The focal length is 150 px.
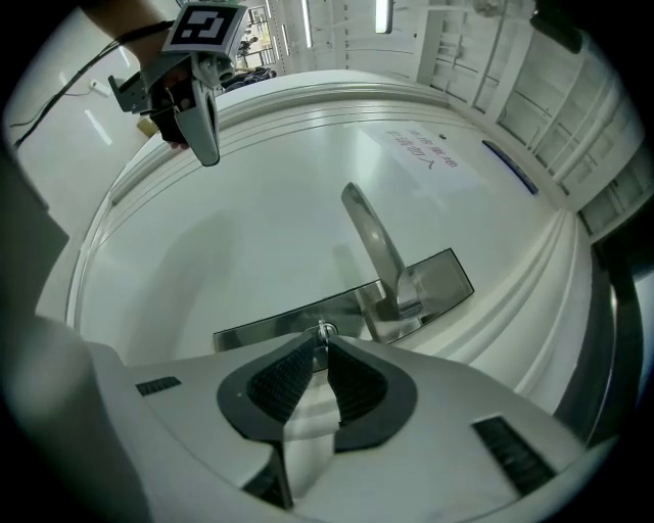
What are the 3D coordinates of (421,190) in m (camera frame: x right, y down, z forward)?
(0.171, -0.124, 0.237)

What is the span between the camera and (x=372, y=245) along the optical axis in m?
0.128

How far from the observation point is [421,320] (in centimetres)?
15.1

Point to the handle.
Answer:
(373,240)

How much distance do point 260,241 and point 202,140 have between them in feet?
0.476

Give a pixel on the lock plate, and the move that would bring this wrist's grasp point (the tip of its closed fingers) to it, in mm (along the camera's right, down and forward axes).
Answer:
[306, 315], offset (-15, 8, 55)

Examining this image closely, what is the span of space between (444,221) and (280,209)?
10.32 inches

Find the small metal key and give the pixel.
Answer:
(323,330)

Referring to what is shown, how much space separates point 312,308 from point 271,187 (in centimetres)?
22.0

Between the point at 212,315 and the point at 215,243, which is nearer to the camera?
the point at 212,315

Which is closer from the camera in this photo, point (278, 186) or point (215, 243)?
point (215, 243)

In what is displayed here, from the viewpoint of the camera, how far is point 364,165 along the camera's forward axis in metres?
0.266

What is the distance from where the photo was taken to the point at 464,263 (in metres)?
0.179

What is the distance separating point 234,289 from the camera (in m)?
0.180

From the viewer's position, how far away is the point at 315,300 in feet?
0.563

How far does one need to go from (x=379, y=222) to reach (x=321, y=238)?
9.2 centimetres

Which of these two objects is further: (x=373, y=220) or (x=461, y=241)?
(x=461, y=241)

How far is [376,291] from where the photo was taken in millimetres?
168

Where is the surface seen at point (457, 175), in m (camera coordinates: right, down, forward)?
(0.297, -0.191, 0.259)

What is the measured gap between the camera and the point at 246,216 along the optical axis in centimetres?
22.9
